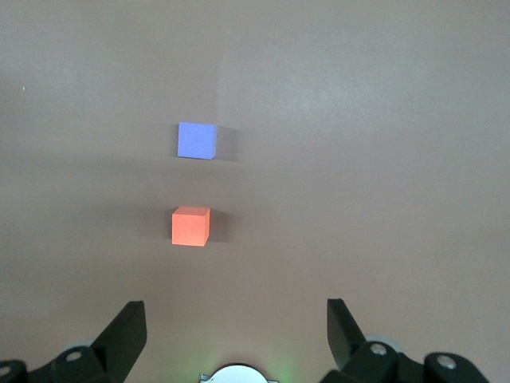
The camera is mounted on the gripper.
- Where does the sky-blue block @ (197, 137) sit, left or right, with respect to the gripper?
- left
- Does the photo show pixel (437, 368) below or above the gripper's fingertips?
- below
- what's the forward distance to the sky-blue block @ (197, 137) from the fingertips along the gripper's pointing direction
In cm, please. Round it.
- approx. 39 cm
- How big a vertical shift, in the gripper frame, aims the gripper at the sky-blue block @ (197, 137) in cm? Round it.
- up 11 cm
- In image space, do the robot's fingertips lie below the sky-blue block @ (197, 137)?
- yes
